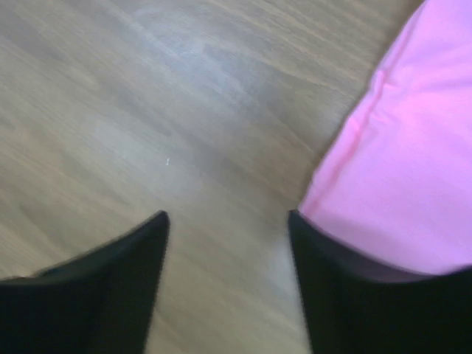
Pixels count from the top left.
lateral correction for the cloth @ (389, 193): 10.6 cm to the right
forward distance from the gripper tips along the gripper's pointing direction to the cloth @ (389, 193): 3.4 cm
